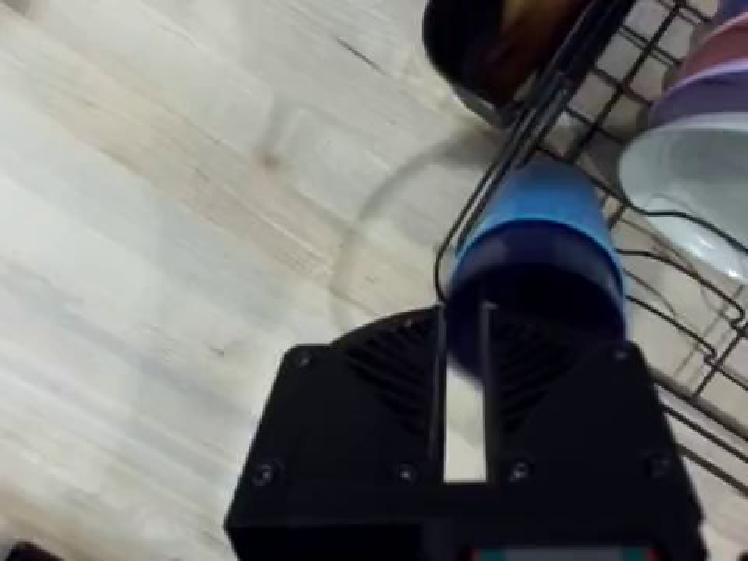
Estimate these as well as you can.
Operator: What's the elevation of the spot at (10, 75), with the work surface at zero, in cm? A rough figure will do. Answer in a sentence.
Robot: It's 0 cm up.
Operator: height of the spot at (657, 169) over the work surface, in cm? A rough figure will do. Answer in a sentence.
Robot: Its height is 5 cm.
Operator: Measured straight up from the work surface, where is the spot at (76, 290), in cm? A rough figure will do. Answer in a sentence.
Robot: Its height is 0 cm.
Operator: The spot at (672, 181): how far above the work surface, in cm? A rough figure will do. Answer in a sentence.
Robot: Its height is 4 cm.
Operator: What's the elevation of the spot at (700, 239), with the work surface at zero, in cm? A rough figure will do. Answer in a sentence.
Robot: It's 2 cm up.
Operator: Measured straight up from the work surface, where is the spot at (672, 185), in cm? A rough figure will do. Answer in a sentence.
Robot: Its height is 4 cm.
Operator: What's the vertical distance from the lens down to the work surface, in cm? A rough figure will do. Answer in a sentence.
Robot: It's 36 cm up.
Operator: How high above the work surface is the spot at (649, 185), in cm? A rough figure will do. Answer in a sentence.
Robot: It's 4 cm up.
